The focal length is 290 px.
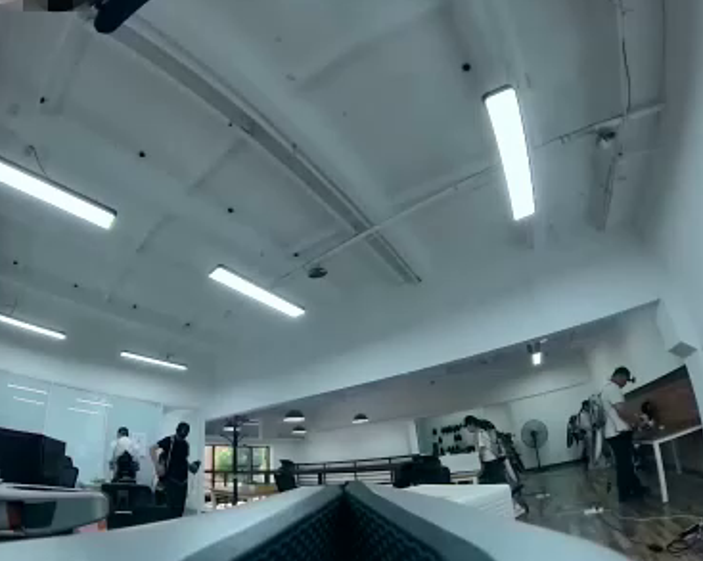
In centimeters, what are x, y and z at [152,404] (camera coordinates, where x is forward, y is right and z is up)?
(463.3, -394.1, -227.3)

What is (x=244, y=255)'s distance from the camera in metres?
3.660

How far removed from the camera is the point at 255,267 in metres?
3.878

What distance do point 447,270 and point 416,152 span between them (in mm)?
1843

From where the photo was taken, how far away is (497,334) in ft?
10.382

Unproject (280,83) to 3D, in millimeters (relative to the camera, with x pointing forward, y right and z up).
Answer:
(1957, -496, 1446)

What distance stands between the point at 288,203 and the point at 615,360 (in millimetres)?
5831

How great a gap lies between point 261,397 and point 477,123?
197.89 inches

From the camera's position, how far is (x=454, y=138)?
2.420 m

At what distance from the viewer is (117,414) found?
13.358 ft

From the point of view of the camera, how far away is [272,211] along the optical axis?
3.117 metres

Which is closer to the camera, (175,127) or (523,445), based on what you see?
(175,127)

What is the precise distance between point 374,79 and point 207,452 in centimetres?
633.9

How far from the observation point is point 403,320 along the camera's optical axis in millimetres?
3948

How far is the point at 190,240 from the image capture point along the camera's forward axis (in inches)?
130.79

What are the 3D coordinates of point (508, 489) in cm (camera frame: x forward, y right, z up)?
(59.3, 43.5, -54.4)

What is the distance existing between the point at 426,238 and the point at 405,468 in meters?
2.637

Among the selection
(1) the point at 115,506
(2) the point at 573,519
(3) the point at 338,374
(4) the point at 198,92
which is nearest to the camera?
(1) the point at 115,506

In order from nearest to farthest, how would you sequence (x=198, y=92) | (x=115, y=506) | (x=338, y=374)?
(x=115, y=506), (x=198, y=92), (x=338, y=374)

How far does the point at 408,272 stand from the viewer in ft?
12.496

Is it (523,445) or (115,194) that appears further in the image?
(523,445)

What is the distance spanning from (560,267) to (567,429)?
3.514 meters
